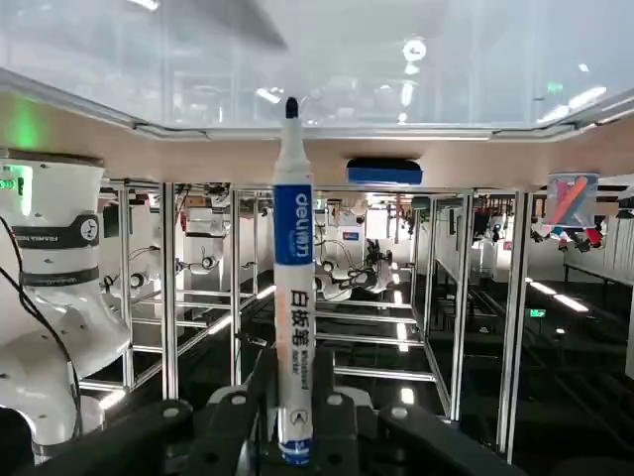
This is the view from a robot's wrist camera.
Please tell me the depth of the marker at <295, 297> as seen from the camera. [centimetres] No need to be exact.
roughly 13 cm

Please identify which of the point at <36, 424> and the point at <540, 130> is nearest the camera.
the point at <540, 130>

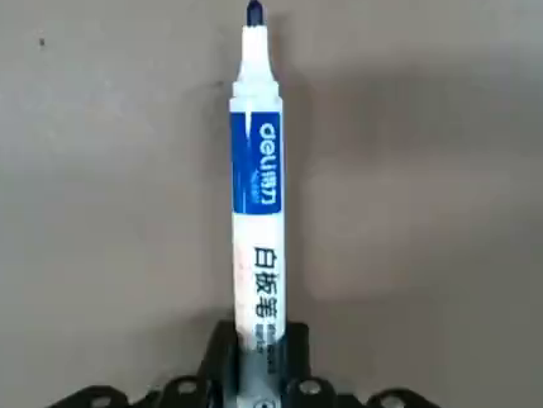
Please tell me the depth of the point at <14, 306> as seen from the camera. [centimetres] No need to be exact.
roughly 17 cm

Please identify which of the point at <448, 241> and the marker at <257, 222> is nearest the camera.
the marker at <257, 222>

